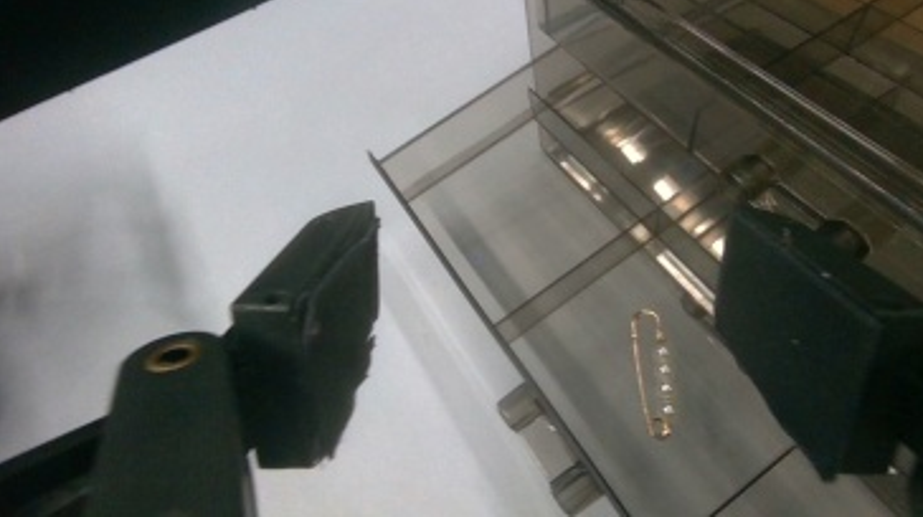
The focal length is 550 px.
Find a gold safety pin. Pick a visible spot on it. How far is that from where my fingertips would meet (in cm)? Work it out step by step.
Where the fingertips would meet: pixel (537, 244), depth: about 11.2 cm
Gold safety pin: pixel (652, 371), depth: about 19.8 cm
Forward = object depth - fingertip depth = 19.8 - 11.2 = 8.6 cm
Right of the fingertips: about 4.9 cm
Down from the fingertips: about 5.1 cm
Straight-line distance = sqrt(forward^2 + right^2 + down^2) = sqrt(8.6^2 + 4.9^2 + 5.1^2) = 11.1 cm
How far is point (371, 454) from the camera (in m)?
0.196
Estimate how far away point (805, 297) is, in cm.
7.3
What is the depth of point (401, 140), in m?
0.282
